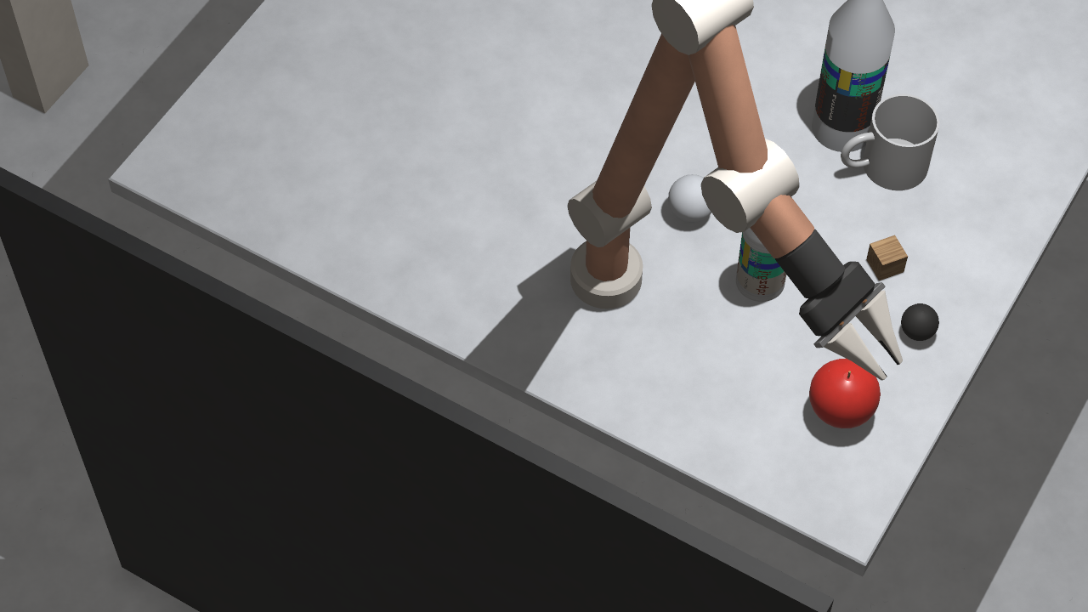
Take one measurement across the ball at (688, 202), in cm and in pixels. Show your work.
Physical span ≈ 5.6 cm
Opposite edges: (682, 176), (693, 222)
Span in pixels = √((693 - 682)² + (222 - 176)²) = 47 px
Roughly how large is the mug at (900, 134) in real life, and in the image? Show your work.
Physical span ≈ 11.3 cm
Opposite edges: (872, 181), (923, 99)
Span in pixels = √((923 - 872)² + (181 - 99)²) = 97 px
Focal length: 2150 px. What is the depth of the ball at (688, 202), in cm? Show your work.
Distance from the camera = focal length · physical span / span in pixels = 2150 · 5.6 / 47 = 256.2 cm
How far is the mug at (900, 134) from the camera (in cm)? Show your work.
Distance from the camera = focal length · physical span / span in pixels = 2150 · 11.3 / 97 = 250.5 cm
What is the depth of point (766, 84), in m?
2.661
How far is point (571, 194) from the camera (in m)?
2.569
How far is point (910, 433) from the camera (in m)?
2.390
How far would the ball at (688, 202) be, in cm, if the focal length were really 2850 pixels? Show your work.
Distance from the camera = focal length · physical span / span in pixels = 2850 · 5.6 / 47 = 339.6 cm
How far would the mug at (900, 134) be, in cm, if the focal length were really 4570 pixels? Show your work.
Distance from the camera = focal length · physical span / span in pixels = 4570 · 11.3 / 97 = 532.4 cm
